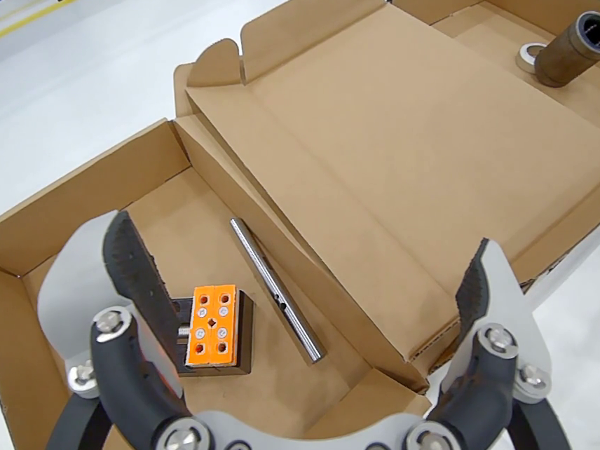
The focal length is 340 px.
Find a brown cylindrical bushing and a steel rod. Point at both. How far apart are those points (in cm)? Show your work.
Brown cylindrical bushing: at (577, 46), depth ~ 33.8 cm
Steel rod: at (275, 289), depth ~ 28.7 cm
Difference in the image plane ~ 39.8 cm
Depth difference = 33.8 - 28.7 = 5.1 cm
Distance = sqrt(difference in the image plane**2 + depth difference**2) = sqrt(39.8**2 + 5.1**2) = 40.1 cm
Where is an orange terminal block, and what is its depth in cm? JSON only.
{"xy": [212, 326], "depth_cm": 23.7}
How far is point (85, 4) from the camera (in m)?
2.049
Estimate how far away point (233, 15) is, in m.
1.833
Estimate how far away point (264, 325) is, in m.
0.283
